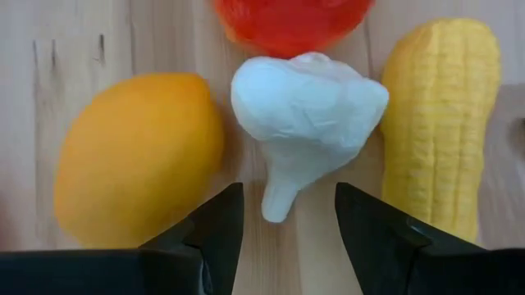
Input: If one person said the red tomato at (286, 20) is left of the yellow corn cob and another said the yellow corn cob is left of the red tomato at (286, 20), which claim would be right, the first claim or the second claim?
a. the first claim
b. the second claim
Output: a.
Input: With zero at the image's left edge, would a horizontal ruler reading at the yellow corn cob exceed one at the red tomato at (286, 20)?
a. no
b. yes
Output: b.
Input: To push the white garlic toward the yellow-orange lemon, should I put my hand on the right or left side of the white garlic, as seen from the camera?
a. left
b. right
Output: b.
Input: Would a coin placed midway between the yellow-orange lemon and the white garlic be on the left of the white garlic in the photo?
a. no
b. yes
Output: b.
